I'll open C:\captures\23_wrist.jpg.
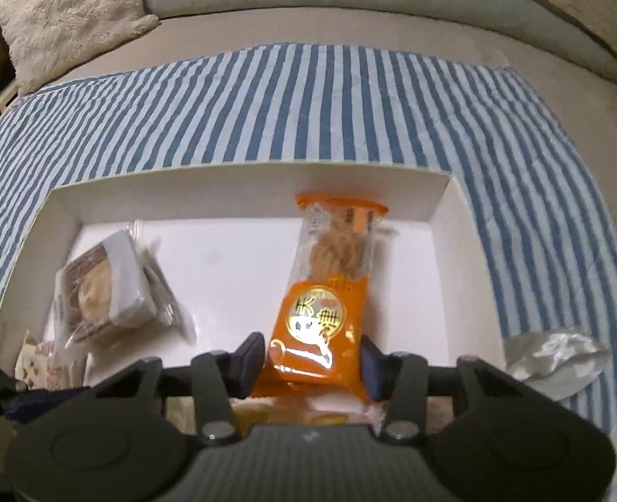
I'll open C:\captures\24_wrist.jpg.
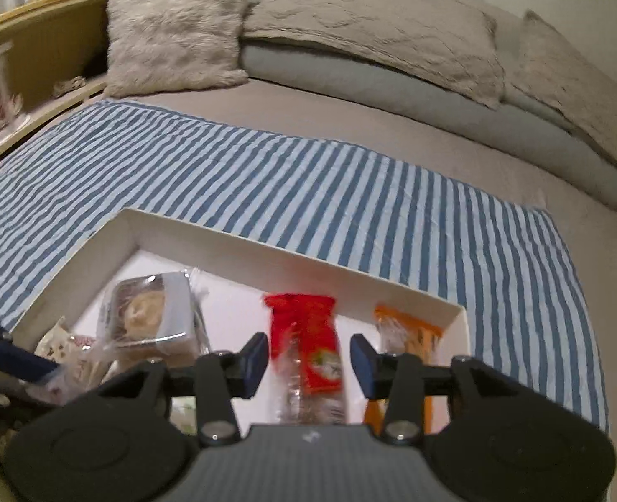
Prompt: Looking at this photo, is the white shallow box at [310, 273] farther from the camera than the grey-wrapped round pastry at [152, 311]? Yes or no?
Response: yes

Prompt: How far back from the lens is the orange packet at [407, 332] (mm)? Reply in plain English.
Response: 185 mm.

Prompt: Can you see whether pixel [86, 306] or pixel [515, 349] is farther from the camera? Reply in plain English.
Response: Pixel [515, 349] is the more distant one.

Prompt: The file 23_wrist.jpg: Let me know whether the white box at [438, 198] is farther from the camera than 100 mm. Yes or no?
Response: yes

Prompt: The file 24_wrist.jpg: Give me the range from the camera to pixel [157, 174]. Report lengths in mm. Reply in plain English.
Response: 365 mm from the camera.

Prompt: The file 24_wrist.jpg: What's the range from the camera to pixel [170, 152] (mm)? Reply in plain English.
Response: I'd say 402 mm.

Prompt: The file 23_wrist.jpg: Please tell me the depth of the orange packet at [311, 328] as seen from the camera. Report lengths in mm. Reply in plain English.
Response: It's roughly 125 mm from the lens.

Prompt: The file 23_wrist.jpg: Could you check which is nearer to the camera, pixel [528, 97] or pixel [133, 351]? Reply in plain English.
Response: Pixel [133, 351], I think.

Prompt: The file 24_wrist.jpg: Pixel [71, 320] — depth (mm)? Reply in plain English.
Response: 179 mm or so.

